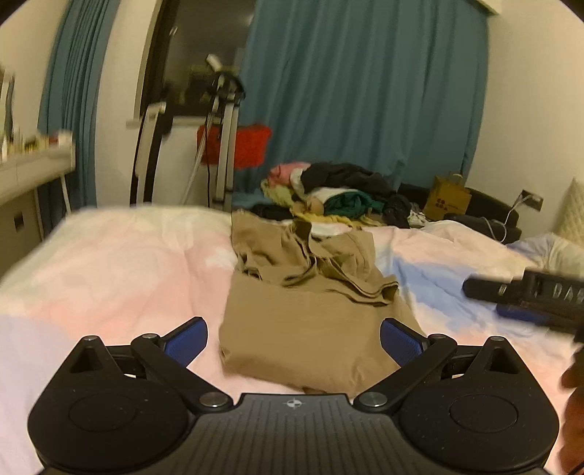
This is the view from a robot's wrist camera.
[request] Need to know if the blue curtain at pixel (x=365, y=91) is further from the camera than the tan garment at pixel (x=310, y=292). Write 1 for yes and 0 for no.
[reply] 1
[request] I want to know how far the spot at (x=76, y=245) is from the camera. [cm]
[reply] Around 36.2cm.
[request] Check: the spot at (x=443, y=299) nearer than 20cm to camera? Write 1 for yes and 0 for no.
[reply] 0
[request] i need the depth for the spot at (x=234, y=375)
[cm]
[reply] Around 24.6cm.
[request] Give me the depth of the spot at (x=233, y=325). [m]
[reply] Around 0.281m.
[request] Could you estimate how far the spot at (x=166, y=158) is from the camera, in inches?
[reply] Around 57.6in.
